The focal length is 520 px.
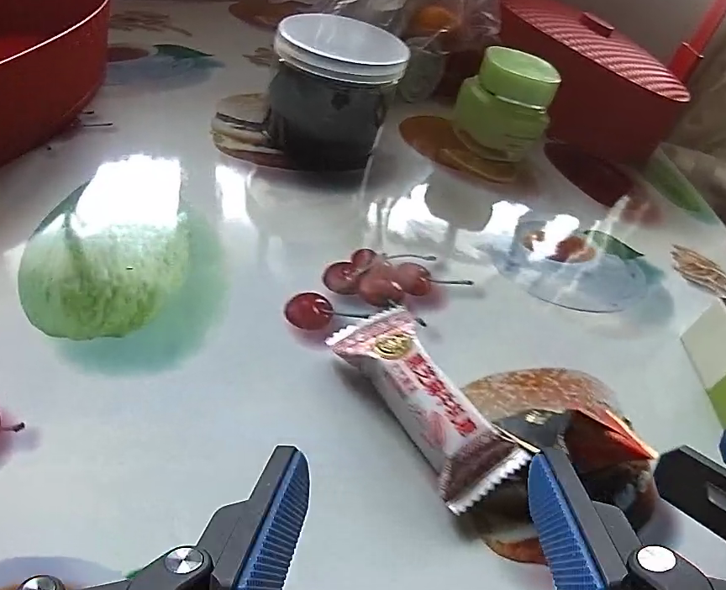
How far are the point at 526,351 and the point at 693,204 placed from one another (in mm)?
302

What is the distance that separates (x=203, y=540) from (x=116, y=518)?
0.230 feet

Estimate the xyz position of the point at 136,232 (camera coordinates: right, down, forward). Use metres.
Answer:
(-0.096, -0.027, 0.204)

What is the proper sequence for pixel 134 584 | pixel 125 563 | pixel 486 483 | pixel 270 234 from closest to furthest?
pixel 134 584, pixel 125 563, pixel 486 483, pixel 270 234

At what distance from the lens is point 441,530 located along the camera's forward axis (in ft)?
0.505

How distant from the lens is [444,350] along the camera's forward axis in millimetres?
204

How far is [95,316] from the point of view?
173mm

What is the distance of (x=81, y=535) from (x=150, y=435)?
4.0 cm

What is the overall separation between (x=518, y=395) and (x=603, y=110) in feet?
0.878

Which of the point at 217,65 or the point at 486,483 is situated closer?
the point at 486,483

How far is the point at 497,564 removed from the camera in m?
0.149

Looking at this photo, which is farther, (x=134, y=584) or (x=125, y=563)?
(x=125, y=563)

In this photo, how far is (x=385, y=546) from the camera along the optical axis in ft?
0.480

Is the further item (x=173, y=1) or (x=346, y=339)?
(x=173, y=1)

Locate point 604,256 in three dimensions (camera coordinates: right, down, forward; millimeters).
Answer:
(142, -24, 283)

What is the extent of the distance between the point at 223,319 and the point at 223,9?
331 millimetres

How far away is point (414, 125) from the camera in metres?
0.321

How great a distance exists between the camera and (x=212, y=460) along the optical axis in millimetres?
152

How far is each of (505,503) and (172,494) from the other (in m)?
0.111

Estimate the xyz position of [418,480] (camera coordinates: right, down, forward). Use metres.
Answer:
(0.018, 0.062, 0.165)

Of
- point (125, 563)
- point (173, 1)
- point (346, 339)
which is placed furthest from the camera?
point (173, 1)

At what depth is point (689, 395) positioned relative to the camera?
22.6cm

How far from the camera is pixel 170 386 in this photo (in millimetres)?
164
